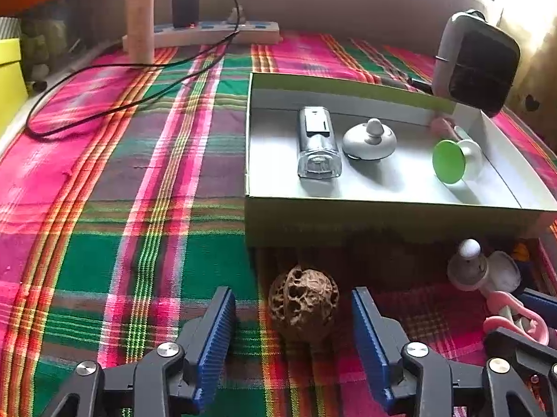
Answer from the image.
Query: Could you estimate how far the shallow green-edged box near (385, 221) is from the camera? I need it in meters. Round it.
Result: about 0.14 m
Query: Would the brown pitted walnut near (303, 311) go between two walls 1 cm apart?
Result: no
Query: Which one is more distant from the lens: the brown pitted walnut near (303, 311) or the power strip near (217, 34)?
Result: the power strip
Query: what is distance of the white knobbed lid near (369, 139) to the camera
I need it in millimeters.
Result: about 189 mm
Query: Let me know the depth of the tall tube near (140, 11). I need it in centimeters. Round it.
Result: about 24 cm
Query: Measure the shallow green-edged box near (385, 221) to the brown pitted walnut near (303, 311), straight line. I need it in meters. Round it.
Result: about 0.06 m
